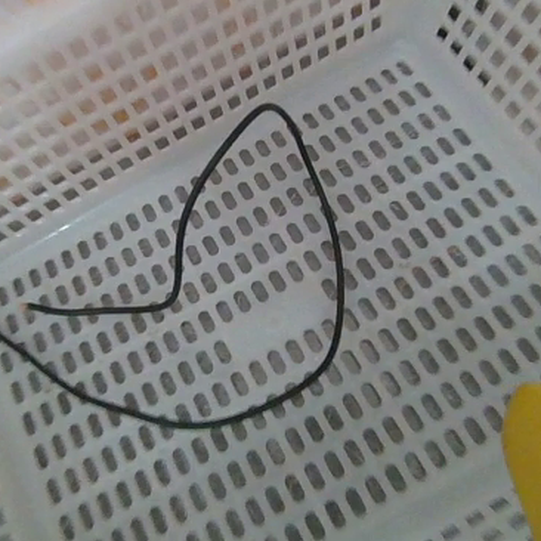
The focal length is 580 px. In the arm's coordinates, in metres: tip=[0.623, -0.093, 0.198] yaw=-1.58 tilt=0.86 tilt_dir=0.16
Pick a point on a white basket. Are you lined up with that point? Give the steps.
White basket: at (179, 139)
Spot straight below the gripper: (293, 424)
Offset right in the image: about -0.049 m
Offset up in the image: about 0.136 m
Image right, in the arm's axes = (cos(yaw), sin(yaw)) = (cos(-1.58), sin(-1.58)) = (-0.009, -1.000)
Image up, in the arm's axes = (-sin(yaw), cos(yaw)) = (1.000, -0.009)
Move = offset right * image right + offset up * image up = -0.049 * (-0.009, -1.000) + 0.136 * (1.000, -0.009) = (0.136, 0.048) m
New position = tip + move = (0.623, -0.093) + (0.136, 0.048) = (0.759, -0.045) m
Length of the move = sqrt(0.136^2 + 0.048^2) = 0.144 m
Lined up (within 0.02 m)? 0.144 >= 0.02, so no
